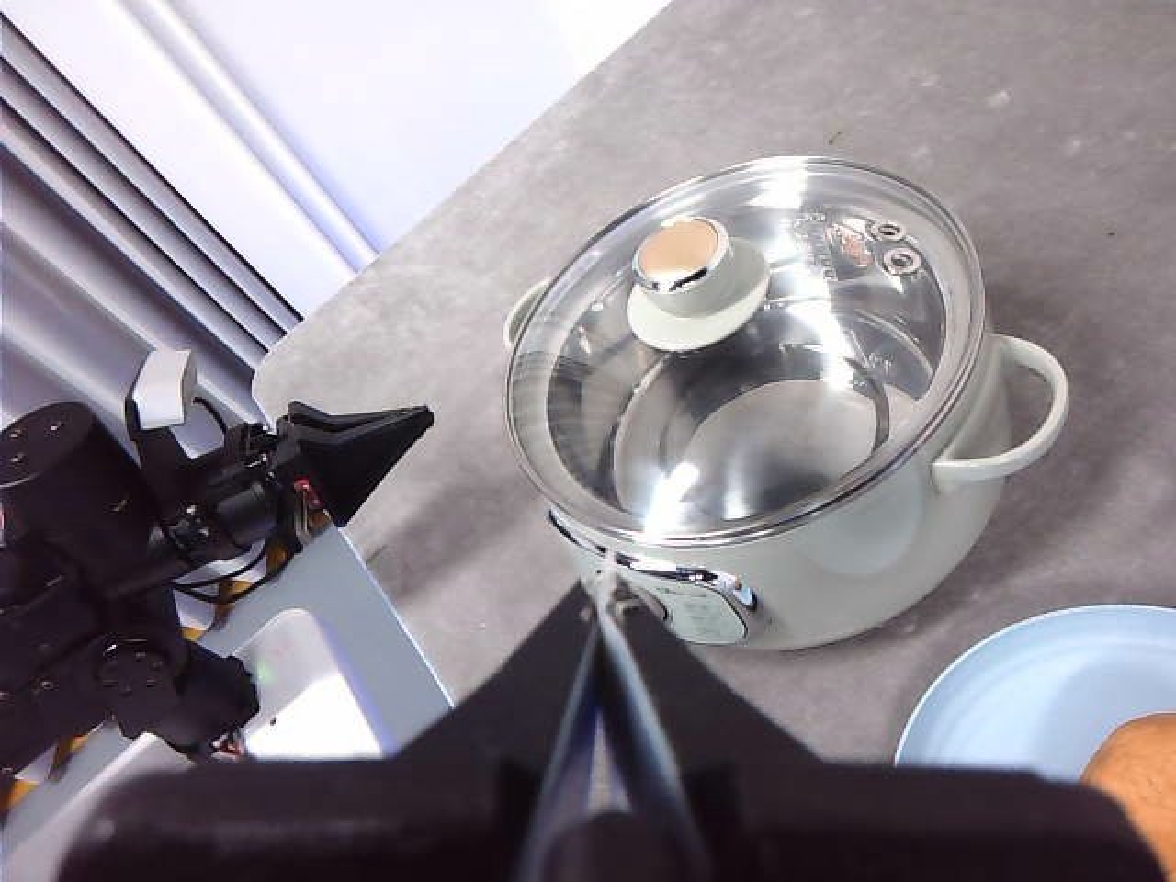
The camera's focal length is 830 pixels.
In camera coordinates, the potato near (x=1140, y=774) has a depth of 31 cm.
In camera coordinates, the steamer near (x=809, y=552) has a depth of 35 cm.
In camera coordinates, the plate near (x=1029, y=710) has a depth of 38 cm.
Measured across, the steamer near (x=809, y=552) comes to 23 cm.
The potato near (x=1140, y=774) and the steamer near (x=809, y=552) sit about 14 cm from each other.
